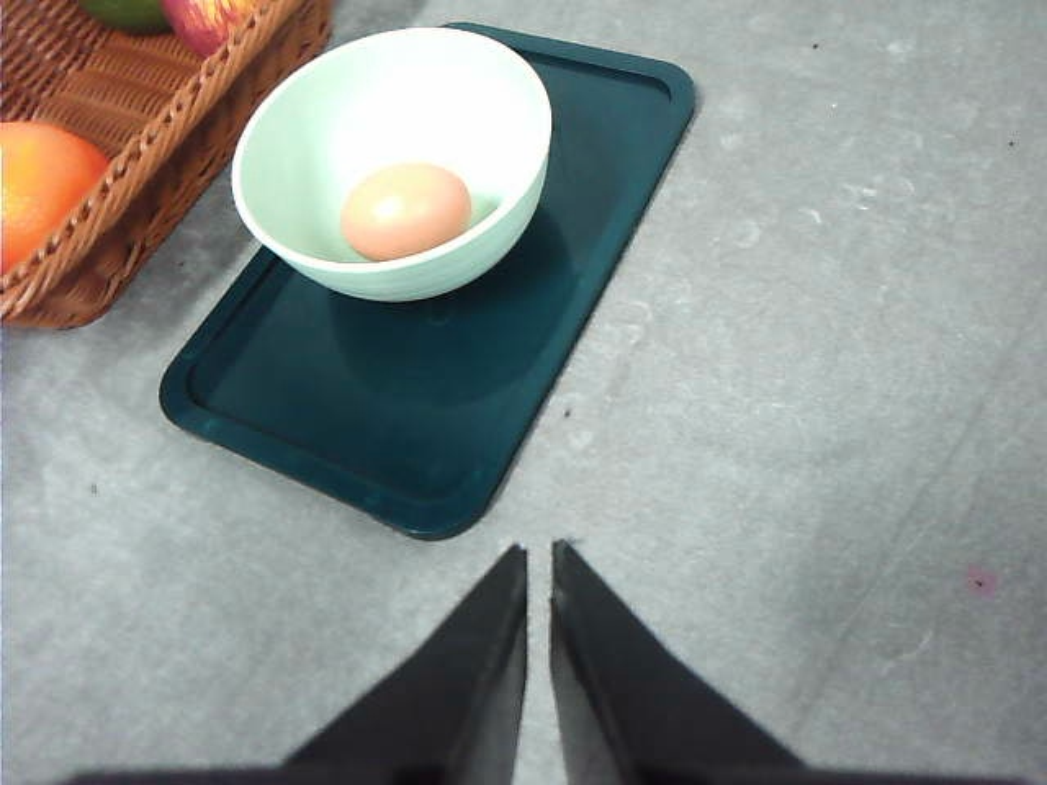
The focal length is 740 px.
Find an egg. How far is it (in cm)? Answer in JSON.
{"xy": [409, 208], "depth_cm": 31.6}
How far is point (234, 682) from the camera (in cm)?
27.3
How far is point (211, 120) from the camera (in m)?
0.37
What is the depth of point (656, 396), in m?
0.30
